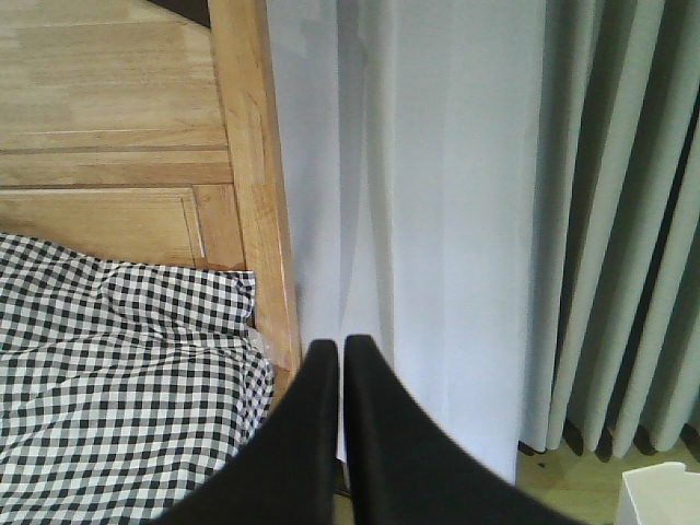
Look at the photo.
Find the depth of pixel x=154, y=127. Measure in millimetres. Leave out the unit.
781
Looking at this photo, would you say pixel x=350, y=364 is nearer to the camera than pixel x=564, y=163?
Yes
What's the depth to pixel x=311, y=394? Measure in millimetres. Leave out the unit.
91
